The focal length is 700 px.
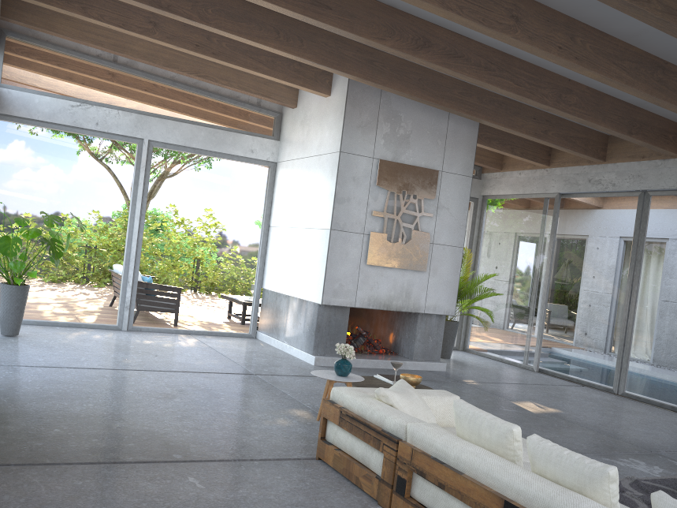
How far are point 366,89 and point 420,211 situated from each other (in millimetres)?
1719

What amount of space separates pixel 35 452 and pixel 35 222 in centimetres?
566

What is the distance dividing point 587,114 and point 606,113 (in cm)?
30

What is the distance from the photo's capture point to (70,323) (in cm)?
936

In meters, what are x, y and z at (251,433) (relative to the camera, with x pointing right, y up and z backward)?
(-0.65, -1.35, -5.21)

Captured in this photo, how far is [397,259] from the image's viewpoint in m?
9.11

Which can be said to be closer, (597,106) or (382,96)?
(597,106)

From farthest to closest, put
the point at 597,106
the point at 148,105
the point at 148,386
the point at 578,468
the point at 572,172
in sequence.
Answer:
the point at 572,172
the point at 148,105
the point at 597,106
the point at 148,386
the point at 578,468

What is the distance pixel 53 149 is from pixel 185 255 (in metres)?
2.28

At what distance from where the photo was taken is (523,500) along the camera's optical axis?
3.06 meters

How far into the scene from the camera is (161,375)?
6939 mm

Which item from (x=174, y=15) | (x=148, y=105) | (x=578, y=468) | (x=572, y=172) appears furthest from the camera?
(x=572, y=172)

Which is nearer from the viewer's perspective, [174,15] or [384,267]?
[174,15]

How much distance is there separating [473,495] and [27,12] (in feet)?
26.0

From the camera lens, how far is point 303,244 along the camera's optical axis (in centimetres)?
939

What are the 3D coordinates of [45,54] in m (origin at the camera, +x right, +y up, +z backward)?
(-3.82, 2.59, -9.09)

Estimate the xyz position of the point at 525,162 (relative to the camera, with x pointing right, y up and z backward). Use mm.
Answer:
(2992, 1469, -11340)

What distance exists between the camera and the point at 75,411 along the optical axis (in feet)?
17.0

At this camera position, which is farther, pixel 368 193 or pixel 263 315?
pixel 263 315

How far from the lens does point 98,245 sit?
31.2 ft

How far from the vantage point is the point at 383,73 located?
8.22 meters

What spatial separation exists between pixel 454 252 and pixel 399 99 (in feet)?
7.10

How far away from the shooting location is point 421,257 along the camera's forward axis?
9272mm
